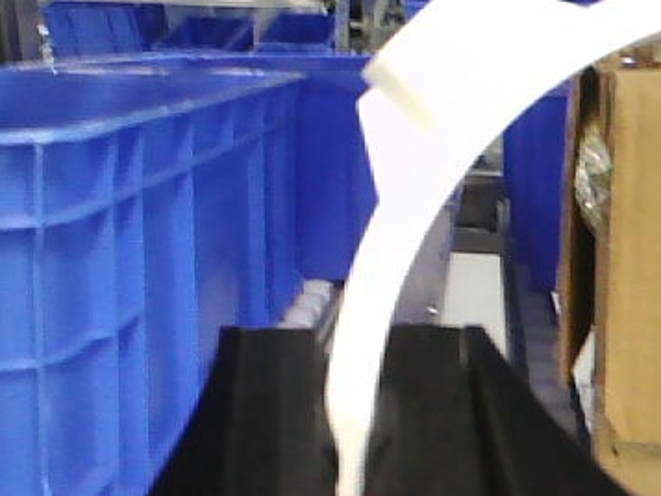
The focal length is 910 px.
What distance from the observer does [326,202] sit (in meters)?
0.727

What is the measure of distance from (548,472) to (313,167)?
638 mm

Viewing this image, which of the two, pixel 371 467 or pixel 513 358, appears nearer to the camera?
pixel 371 467

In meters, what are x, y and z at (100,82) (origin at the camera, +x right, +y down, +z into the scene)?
(-0.177, -0.128, 0.699)

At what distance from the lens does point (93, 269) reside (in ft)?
1.160

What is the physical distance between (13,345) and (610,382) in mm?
242

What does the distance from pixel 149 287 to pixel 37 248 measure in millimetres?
98

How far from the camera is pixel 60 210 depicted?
32.3 centimetres

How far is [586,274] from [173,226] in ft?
0.642

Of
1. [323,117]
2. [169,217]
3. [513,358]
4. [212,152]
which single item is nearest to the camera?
[169,217]

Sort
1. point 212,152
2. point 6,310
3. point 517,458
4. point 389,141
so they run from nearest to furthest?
point 517,458
point 389,141
point 6,310
point 212,152

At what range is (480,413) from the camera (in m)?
0.098

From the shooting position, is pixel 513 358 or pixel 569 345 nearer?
pixel 569 345

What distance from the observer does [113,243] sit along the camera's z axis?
14.12 inches

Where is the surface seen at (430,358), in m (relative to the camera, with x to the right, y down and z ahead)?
(0.012, 0.013, 0.110)

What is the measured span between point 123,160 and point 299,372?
0.274 metres

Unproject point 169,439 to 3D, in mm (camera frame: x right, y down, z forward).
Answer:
(-76, 89, 451)

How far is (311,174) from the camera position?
2.358 feet

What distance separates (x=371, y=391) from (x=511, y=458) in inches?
0.67

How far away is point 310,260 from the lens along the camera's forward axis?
742 mm

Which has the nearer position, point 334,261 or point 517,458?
point 517,458

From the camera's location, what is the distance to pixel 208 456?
91 mm

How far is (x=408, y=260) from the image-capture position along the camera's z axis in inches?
4.01
